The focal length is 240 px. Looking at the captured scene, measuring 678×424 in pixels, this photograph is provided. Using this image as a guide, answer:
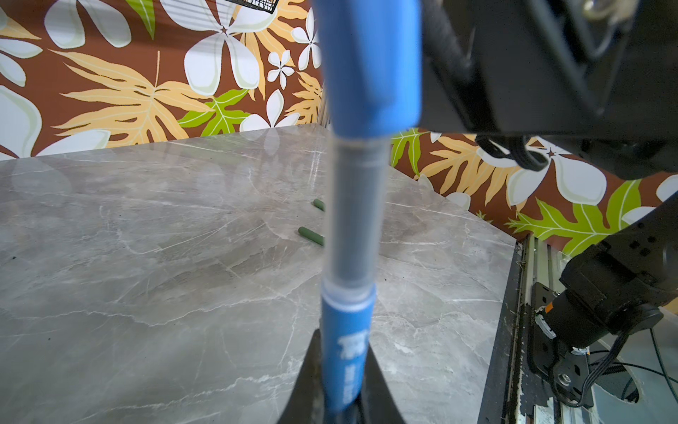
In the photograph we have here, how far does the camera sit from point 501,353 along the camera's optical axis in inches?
13.03

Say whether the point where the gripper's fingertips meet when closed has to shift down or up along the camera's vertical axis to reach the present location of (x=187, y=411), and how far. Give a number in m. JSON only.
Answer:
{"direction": "down", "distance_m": 0.115}

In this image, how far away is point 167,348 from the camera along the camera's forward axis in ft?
0.786

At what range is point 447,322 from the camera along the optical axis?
34.9cm

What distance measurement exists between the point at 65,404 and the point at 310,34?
31.87 inches

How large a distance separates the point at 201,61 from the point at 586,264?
2.474 ft

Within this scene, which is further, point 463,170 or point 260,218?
point 463,170

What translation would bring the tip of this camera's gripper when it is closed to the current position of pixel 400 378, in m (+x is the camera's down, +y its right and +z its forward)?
(0.131, 0.074, 0.180)

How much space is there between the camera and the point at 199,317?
269 mm

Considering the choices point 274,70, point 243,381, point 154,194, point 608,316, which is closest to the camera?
point 243,381

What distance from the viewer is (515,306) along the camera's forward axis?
0.409m

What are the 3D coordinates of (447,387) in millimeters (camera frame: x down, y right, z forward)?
(195, 129, 279)

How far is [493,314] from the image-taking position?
0.382m

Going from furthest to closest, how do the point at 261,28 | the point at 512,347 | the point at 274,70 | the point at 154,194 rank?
1. the point at 274,70
2. the point at 261,28
3. the point at 154,194
4. the point at 512,347

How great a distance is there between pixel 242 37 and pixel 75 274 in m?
0.531

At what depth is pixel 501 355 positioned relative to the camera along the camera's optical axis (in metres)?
0.329

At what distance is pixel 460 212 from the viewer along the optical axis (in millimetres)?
621

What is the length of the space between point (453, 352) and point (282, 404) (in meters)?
0.224

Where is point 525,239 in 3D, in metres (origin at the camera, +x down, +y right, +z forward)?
(0.072, 0.481, 0.609)

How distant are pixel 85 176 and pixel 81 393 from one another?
1.101 feet

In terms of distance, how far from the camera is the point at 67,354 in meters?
0.217

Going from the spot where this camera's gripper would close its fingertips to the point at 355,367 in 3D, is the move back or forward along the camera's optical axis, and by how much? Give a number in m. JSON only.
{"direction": "back", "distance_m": 0.036}

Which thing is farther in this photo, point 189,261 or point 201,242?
point 201,242

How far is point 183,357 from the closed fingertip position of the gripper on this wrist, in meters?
0.227

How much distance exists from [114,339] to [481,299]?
493 mm

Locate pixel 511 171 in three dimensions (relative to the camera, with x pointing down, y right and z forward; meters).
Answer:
(-0.088, 0.435, 0.596)

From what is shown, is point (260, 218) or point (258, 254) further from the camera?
point (260, 218)
